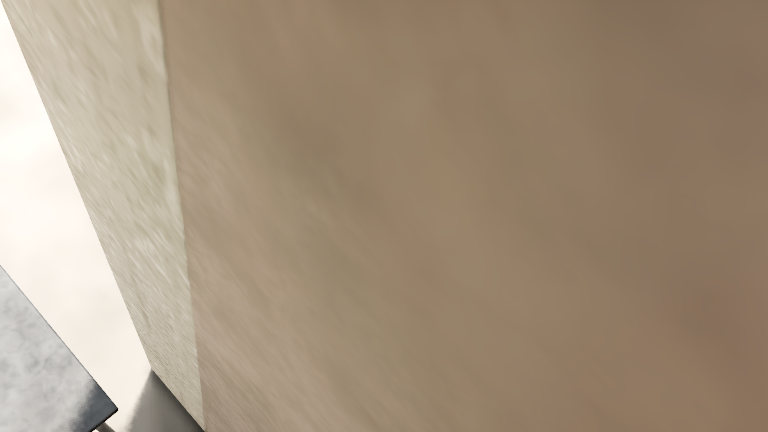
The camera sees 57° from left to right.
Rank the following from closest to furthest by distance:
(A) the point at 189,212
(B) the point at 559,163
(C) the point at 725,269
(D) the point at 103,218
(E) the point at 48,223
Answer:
1. (C) the point at 725,269
2. (B) the point at 559,163
3. (A) the point at 189,212
4. (D) the point at 103,218
5. (E) the point at 48,223

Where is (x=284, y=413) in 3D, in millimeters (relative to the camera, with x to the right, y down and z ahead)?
(-130, 258, 917)

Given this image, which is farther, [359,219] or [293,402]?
[293,402]

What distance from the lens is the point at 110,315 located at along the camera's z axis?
2340mm

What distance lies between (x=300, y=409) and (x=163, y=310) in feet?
1.531

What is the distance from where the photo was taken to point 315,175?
379 mm

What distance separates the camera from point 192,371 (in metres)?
1.434

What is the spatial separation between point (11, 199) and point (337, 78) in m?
2.469

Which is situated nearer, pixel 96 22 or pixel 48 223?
pixel 96 22

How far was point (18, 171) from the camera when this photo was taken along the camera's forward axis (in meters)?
2.465

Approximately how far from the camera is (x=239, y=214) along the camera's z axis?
1.728 feet

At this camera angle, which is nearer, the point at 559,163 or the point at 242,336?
the point at 559,163

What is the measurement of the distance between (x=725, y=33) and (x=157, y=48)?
1.188ft

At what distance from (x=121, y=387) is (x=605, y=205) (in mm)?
2300

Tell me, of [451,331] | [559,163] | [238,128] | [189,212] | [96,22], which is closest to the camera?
[559,163]

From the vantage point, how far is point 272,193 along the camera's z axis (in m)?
0.446

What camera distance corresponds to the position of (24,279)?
2.326 metres

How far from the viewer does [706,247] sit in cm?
20.4

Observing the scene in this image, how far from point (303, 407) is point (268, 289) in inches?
10.01

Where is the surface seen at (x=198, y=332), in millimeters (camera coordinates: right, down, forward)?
(-276, 174, 1045)

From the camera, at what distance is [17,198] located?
7.961ft

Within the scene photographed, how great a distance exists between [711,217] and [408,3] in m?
0.117

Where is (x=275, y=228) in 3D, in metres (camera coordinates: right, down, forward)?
(-0.075, 0.009, 0.484)
